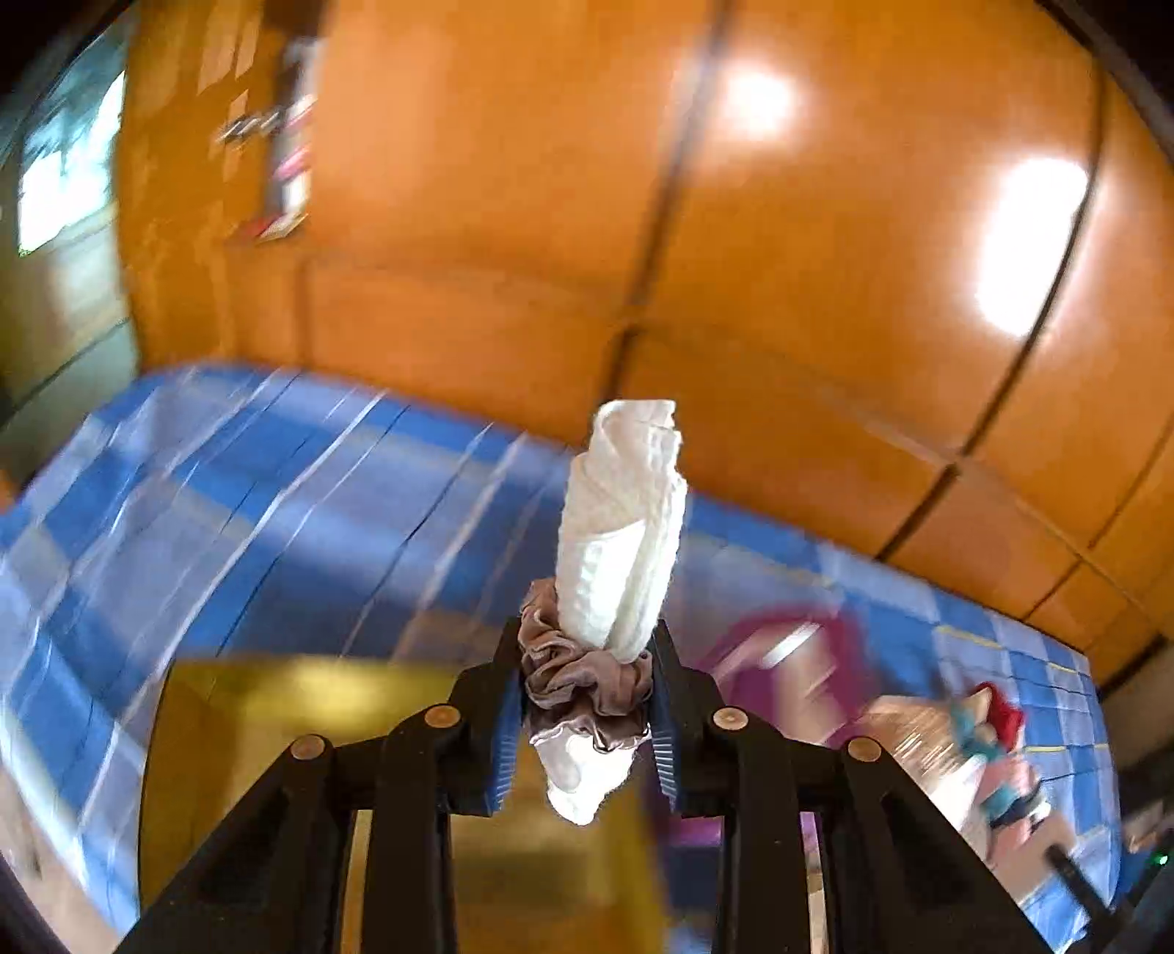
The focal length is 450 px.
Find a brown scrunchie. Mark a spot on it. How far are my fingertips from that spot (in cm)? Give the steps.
Where the fingertips would meet: pixel (582, 631), depth: about 13.1 cm
Brown scrunchie: pixel (577, 687), depth: about 9.4 cm
Ahead = object depth - fingertip depth = 9.4 - 13.1 = -3.7 cm
Right of the fingertips: about -0.1 cm
Down from the fingertips: about 0.3 cm
Distance = sqrt(ahead^2 + right^2 + down^2) = sqrt((-3.7)^2 + (-0.1)^2 + 0.3^2) = 3.7 cm
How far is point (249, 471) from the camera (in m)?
0.358
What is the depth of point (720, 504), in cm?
46.1
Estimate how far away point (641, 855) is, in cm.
18.0
